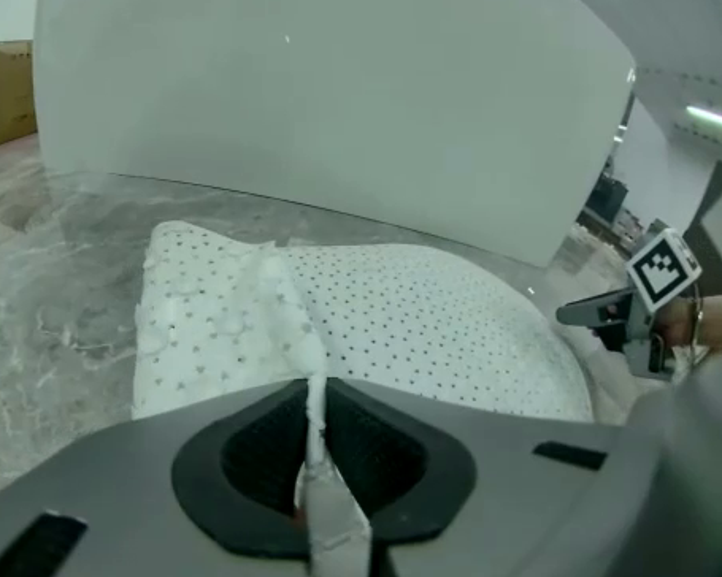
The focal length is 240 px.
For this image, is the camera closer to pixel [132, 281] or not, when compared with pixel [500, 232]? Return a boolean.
true
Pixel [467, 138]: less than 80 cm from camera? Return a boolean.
true
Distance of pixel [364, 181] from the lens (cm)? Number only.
39.6
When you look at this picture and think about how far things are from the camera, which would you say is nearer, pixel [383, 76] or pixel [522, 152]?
pixel [383, 76]
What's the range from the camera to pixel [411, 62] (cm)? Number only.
27.2
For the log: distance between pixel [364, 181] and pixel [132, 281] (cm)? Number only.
37.2
